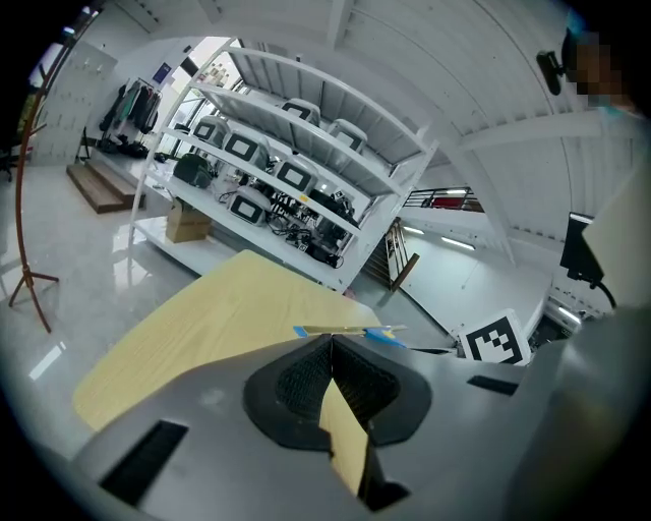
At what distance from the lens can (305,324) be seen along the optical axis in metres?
0.35

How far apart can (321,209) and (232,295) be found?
796 millimetres

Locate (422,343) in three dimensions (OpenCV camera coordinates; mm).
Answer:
(1725, 1530, 2368)

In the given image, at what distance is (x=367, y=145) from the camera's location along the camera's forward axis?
52.06 inches

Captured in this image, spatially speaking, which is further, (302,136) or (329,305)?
(302,136)

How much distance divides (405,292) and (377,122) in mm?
5039

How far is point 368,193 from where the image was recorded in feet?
4.94

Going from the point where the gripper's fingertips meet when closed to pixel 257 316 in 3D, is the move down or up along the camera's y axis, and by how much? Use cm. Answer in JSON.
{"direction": "down", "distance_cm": 6.3}

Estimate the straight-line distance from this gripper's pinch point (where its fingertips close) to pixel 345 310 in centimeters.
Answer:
43.6

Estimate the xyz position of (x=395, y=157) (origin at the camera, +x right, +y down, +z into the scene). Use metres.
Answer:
(0.642, -0.993, 1.256)

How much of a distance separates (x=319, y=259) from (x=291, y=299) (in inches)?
38.06

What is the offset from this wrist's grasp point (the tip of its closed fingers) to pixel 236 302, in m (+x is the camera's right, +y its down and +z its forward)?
(-0.199, 0.035, 0.177)

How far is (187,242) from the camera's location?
110.4 centimetres

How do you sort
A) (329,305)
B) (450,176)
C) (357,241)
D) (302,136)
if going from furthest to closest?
1. (450,176)
2. (357,241)
3. (302,136)
4. (329,305)

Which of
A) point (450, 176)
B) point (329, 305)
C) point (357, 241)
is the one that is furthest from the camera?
point (450, 176)

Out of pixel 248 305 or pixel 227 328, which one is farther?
pixel 248 305

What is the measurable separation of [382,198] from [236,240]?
1.67 meters

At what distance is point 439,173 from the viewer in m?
4.85

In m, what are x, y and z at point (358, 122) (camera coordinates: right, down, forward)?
(0.259, -1.185, 1.053)

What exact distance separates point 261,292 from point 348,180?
1.47 metres

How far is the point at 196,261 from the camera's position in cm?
103.3

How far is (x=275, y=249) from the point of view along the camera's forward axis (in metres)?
1.04

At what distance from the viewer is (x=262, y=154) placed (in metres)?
0.94

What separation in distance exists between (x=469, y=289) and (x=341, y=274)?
3955 millimetres

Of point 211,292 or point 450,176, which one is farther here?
point 450,176

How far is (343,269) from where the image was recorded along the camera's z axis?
1491 millimetres

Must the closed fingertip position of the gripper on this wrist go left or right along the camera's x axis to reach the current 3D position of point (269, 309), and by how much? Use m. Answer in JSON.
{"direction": "left", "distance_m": 0.142}
